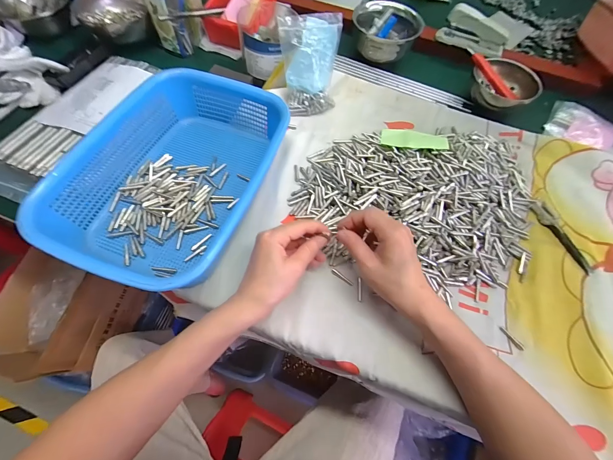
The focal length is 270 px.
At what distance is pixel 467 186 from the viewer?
371mm

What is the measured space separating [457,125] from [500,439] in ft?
1.392

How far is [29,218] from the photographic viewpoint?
267 mm

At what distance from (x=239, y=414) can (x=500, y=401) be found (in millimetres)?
739

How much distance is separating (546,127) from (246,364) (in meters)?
0.992

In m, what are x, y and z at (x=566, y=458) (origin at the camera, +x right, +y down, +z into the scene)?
(0.197, 0.173, 0.204)

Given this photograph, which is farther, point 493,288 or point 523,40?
point 523,40

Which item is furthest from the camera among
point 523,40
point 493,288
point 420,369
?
point 523,40

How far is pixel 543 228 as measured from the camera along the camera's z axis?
1.189 feet

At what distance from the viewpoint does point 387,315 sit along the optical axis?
30.4 cm

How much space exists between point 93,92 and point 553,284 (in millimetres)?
686

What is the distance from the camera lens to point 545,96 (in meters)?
0.482

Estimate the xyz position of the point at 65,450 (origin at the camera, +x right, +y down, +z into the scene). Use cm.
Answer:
(-18.8, 17.2, 21.0)

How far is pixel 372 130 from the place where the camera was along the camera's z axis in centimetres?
43.9

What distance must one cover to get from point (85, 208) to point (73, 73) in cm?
26.4

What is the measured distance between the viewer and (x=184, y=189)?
0.363 meters

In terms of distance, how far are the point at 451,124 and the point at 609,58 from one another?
305 mm

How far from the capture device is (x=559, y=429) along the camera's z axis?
0.213m

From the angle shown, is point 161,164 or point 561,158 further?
point 561,158

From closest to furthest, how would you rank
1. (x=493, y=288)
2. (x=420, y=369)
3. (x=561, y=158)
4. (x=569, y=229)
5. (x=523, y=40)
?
(x=420, y=369), (x=493, y=288), (x=569, y=229), (x=561, y=158), (x=523, y=40)

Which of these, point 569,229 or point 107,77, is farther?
point 107,77

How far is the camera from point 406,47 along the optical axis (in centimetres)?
48.6

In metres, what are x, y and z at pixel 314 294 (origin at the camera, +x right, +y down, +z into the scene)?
(0.010, 0.075, 0.314)
